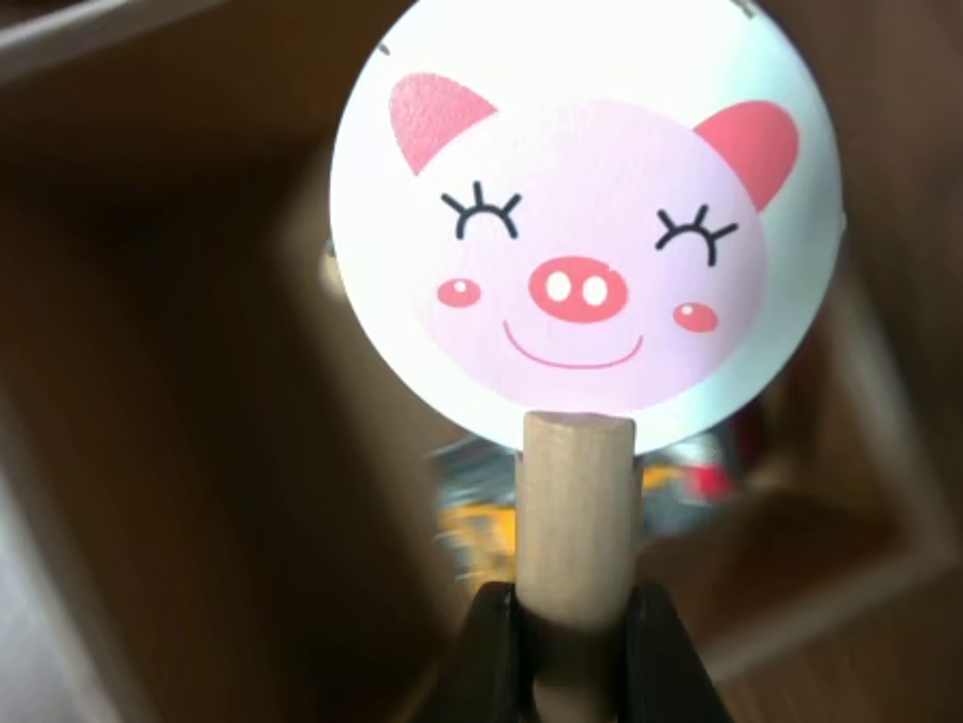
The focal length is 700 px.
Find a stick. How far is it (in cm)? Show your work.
Pixel: (578, 464)
Edges: (517, 593), (629, 593)
Size in the image = 629 − 517 = 112 px
True size ≈ 1.4 cm
Depth = focal length × true size ÷ size in the image = 700 × 1.4 ÷ 112 = 8.7 cm
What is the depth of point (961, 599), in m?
0.279
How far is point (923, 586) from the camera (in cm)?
27.7
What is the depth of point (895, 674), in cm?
27.5
